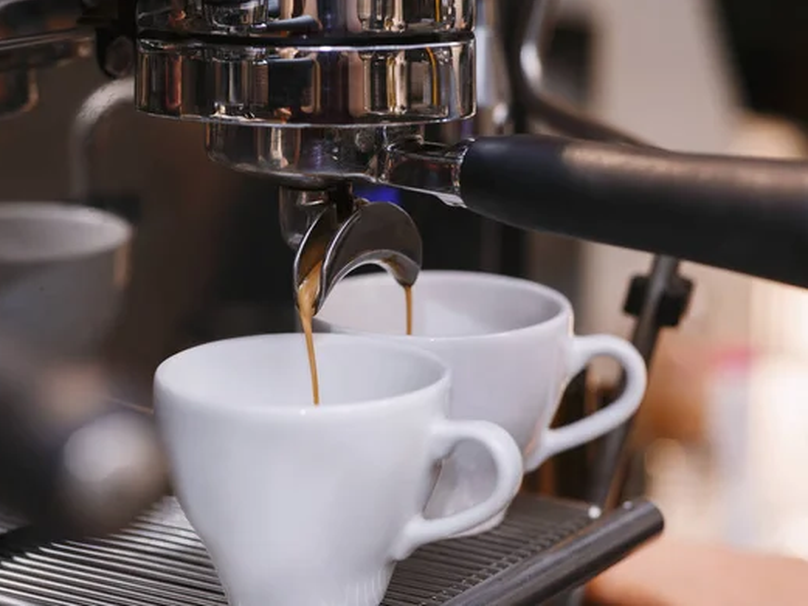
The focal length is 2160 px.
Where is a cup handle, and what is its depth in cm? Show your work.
Location: (481, 509)
Endpoints: (404, 558), (503, 430)
Apparent size = √((503 - 404)² + (558 - 430)²) = 162 px
Real size ≈ 3.8 cm
Distance from the camera = focal length × real size / apparent size = 2160 × 3.8 / 162 = 50.7 cm
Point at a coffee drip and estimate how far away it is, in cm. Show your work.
Location: (307, 321)
Endpoints: (309, 272), (314, 403)
Apparent size = √((314 - 309)² + (403 - 272)²) = 131 px
Real size ≈ 3.1 cm
Distance from the camera = focal length × real size / apparent size = 2160 × 3.1 / 131 = 51.1 cm
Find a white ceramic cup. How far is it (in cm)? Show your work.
Location: (492, 361)
Endpoints: (343, 281), (616, 426)
Apparent size = √((616 - 343)² + (426 - 281)²) = 309 px
Real size ≈ 8.2 cm
Distance from the camera = focal length × real size / apparent size = 2160 × 8.2 / 309 = 57.3 cm
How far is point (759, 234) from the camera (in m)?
0.431
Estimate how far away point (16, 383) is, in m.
0.561
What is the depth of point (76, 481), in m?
0.572
